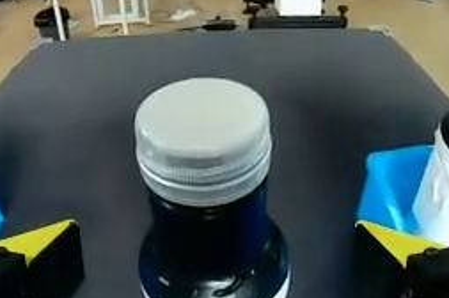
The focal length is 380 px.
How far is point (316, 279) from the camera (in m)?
0.259
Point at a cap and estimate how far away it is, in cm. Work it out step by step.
Position in the image: (204, 142)
Endpoints: (137, 142), (270, 142)
Size in pixels = 270 - 137 = 133 px
Physical size ≈ 3.7 cm
Distance = focal length · physical size / size in pixels = 380 · 3.7 / 133 = 10.6 cm
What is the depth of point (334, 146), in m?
0.399
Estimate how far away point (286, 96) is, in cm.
48.8
